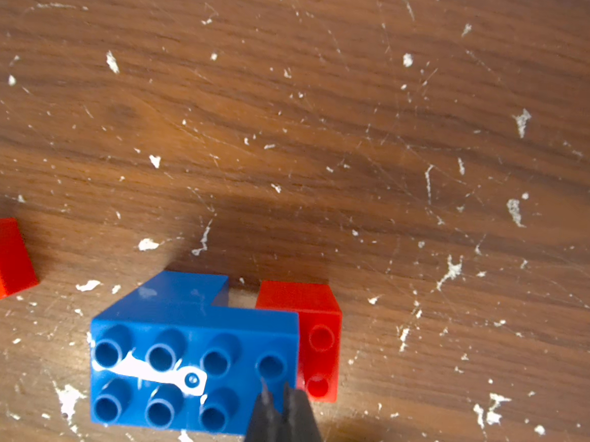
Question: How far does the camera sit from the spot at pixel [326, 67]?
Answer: 15.1 centimetres, roughly.

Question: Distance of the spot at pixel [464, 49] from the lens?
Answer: 15.3 centimetres.

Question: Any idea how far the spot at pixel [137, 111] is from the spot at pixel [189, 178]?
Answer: Close to 3.6 centimetres.

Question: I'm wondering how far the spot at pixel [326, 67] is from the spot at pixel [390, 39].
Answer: Somewhere around 2.9 centimetres.

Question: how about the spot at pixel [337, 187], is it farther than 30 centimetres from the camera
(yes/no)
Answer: No.

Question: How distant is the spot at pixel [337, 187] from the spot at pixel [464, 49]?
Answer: Estimated: 7.6 centimetres.

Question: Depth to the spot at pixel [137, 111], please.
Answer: Maybe 14.9 centimetres.

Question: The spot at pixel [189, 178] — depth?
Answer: 15.2 centimetres or so.

